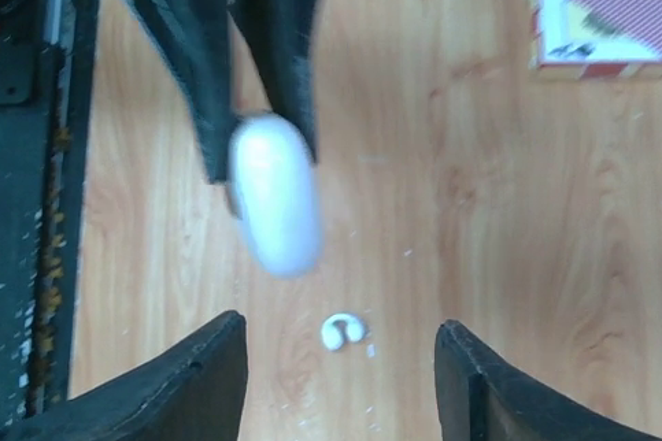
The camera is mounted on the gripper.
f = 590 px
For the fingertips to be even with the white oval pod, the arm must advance 4.2 centimetres.
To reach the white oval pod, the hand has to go left.
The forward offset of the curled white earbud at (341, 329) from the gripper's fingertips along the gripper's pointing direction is 13.5 centimetres.
